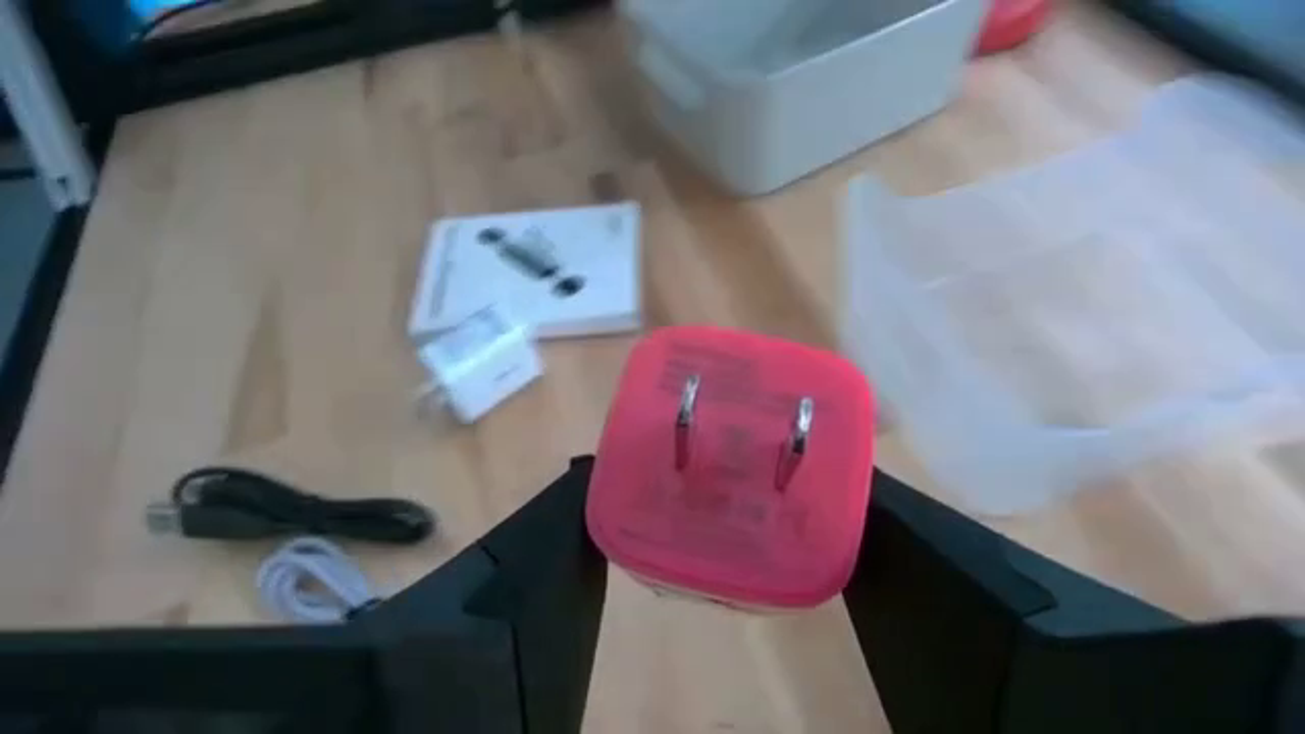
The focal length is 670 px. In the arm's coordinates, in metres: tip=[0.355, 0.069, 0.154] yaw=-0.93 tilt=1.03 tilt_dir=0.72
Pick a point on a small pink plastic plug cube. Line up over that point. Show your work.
Small pink plastic plug cube: at (733, 467)
Going straight down, the gripper lands at: (728, 482)
Offset right in the image: about 0.002 m
Offset up in the image: about -0.013 m, after correcting for the viewing angle (in raw pixels, the point is above the landing spot)
Image right, in the arm's axes = (cos(yaw), sin(yaw)) = (cos(-0.93), sin(-0.93)) = (0.598, -0.802)
Image up, in the arm's axes = (-sin(yaw), cos(yaw)) = (0.802, 0.598)
Move = offset right * image right + offset up * image up = 0.002 * (0.598, -0.802) + (-0.013) * (0.802, 0.598) = (-0.009, -0.009) m
New position = tip + move = (0.355, 0.069) + (-0.009, -0.009) = (0.346, 0.060) m
Length of the move = sqrt((-0.009)^2 + (-0.009)^2) = 0.013 m
Lined up to begin with (within 0.02 m)? 0.013 < 0.02, so yes
